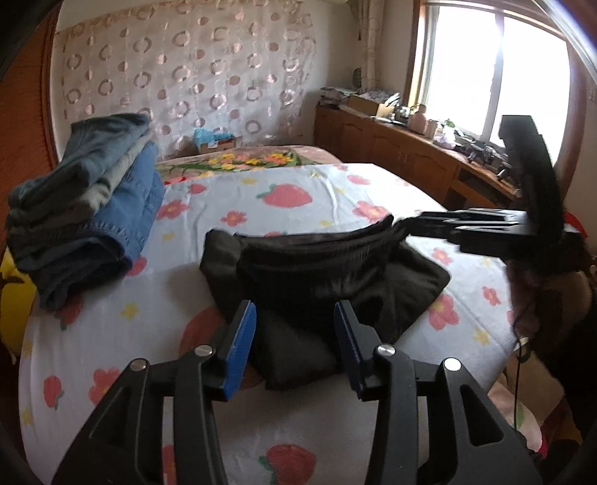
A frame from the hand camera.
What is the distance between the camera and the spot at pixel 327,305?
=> 5.6 in
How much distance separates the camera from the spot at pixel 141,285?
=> 7.5 in
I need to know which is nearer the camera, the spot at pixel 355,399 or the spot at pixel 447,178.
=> the spot at pixel 355,399
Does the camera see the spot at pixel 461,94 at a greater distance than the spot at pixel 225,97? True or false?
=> false
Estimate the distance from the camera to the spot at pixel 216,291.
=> 7.3 in
